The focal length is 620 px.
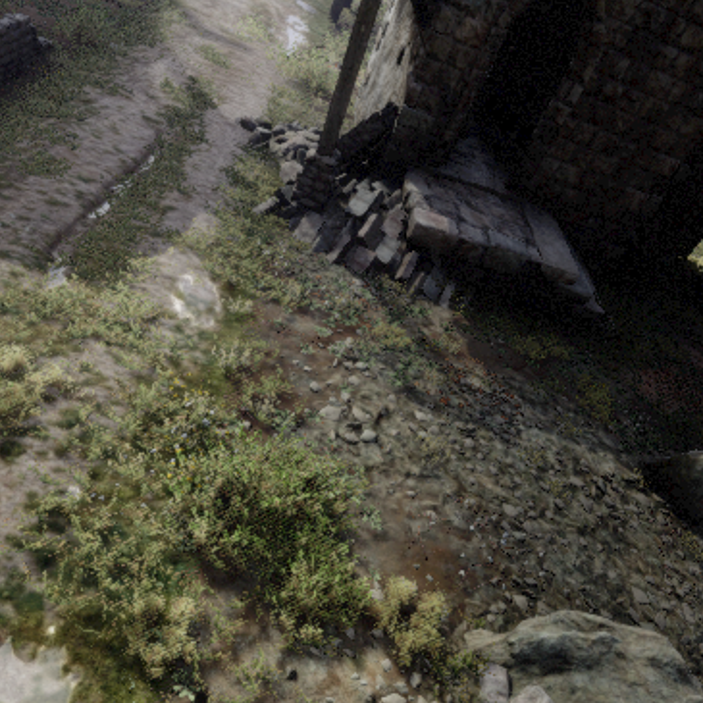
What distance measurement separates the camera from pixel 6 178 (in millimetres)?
9332

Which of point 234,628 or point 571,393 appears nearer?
point 234,628

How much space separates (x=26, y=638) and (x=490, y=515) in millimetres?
5062

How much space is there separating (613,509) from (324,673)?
512cm

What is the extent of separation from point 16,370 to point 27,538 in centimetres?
213

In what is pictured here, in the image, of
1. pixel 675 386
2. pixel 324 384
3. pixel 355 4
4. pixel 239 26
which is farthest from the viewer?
pixel 355 4

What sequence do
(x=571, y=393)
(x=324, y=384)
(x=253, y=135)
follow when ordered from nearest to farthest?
(x=324, y=384) < (x=571, y=393) < (x=253, y=135)

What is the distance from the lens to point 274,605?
214 inches

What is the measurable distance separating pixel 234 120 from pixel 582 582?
11734 millimetres

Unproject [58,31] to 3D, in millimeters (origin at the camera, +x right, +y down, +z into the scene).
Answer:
(-6495, -6999, 14758)

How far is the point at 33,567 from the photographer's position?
4877 millimetres

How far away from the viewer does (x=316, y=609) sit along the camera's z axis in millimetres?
5326

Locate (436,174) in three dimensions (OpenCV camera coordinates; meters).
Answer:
(1.75, -3.53, 13.04)

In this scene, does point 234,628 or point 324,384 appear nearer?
point 234,628

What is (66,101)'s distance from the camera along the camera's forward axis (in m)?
12.0

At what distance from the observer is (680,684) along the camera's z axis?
5249 mm

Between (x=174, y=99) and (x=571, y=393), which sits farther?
(x=174, y=99)

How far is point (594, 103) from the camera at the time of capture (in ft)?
40.4

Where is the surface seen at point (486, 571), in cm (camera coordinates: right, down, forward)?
(151, 247, 661)

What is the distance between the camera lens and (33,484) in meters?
5.51

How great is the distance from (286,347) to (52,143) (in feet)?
18.0

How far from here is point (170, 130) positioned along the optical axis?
12.5 metres

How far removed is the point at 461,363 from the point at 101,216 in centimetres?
586
